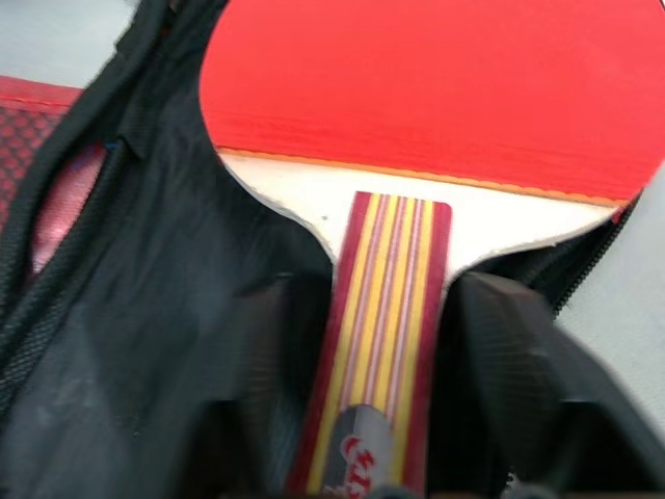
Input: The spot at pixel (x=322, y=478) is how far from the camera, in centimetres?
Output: 7.8 centimetres
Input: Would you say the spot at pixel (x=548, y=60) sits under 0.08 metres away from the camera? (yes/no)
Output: no
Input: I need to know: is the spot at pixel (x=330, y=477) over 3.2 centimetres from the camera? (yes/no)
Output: yes
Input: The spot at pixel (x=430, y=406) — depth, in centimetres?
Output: 8.5 centimetres
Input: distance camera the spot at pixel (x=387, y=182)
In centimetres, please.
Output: 11.4 centimetres
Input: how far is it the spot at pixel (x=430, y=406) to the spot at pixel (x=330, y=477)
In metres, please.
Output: 0.024 metres
